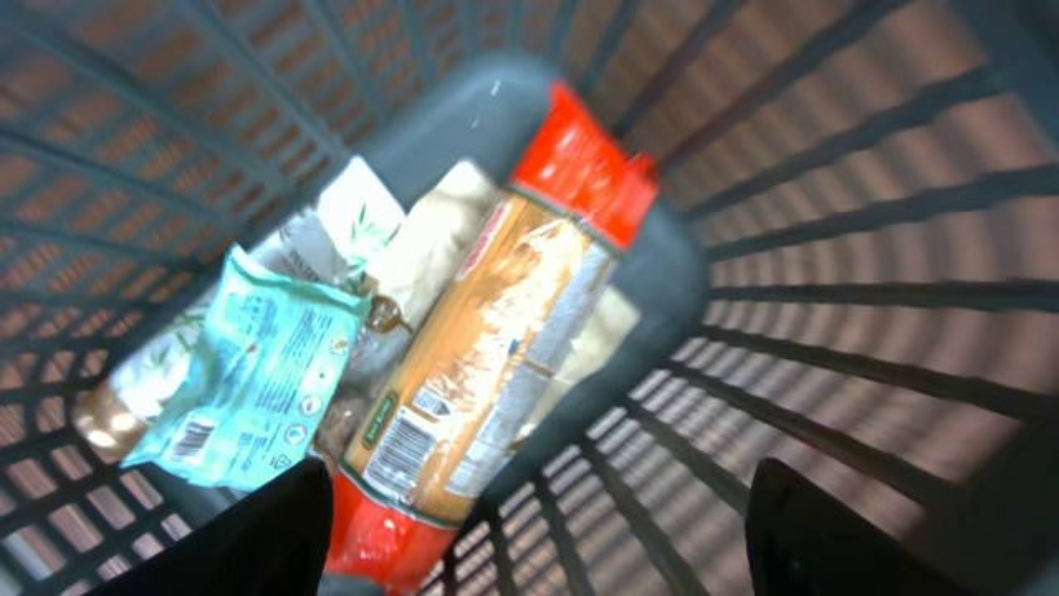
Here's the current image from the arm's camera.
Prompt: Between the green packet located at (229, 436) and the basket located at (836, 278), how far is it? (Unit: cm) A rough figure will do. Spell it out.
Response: Thirty-two centimetres.

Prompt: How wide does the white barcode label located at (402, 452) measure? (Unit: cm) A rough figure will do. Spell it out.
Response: Three centimetres.

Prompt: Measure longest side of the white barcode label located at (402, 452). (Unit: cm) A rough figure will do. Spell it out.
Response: Four centimetres.

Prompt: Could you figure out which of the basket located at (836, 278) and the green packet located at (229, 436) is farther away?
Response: The green packet.

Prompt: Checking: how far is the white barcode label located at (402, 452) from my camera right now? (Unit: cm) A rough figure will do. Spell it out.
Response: Twenty-nine centimetres.

